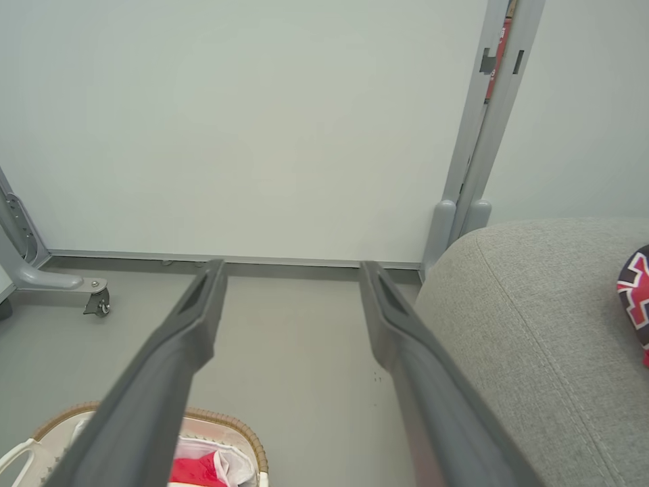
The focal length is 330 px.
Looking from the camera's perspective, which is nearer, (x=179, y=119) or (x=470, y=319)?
(x=470, y=319)

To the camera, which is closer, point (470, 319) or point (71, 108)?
point (470, 319)

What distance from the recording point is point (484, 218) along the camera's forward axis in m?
0.69

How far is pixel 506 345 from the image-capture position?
30.6 centimetres

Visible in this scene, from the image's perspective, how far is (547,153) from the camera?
0.63m

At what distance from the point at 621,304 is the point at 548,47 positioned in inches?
17.65

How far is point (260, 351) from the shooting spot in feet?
2.10

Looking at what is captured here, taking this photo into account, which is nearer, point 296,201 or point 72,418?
point 72,418

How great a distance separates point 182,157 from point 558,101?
66.2 centimetres

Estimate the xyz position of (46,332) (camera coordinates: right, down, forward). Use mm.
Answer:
(-603, 196, 643)

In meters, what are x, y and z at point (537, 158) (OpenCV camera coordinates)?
(0.378, -0.152, 0.637)

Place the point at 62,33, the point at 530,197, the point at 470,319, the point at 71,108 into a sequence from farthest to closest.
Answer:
the point at 530,197
the point at 71,108
the point at 62,33
the point at 470,319

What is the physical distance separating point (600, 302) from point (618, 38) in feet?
1.53

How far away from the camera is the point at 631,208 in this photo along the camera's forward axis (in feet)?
2.26

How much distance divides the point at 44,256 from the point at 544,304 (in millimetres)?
998

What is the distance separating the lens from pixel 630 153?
0.62 m

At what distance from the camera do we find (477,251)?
1.315 ft

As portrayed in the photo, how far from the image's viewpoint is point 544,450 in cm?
24.2

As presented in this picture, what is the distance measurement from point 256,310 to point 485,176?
53.1 centimetres

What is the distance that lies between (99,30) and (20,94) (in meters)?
0.22

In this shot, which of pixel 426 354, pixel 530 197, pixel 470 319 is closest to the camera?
pixel 426 354

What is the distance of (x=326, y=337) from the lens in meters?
0.68

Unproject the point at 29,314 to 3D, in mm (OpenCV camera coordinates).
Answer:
(-683, 167, 678)
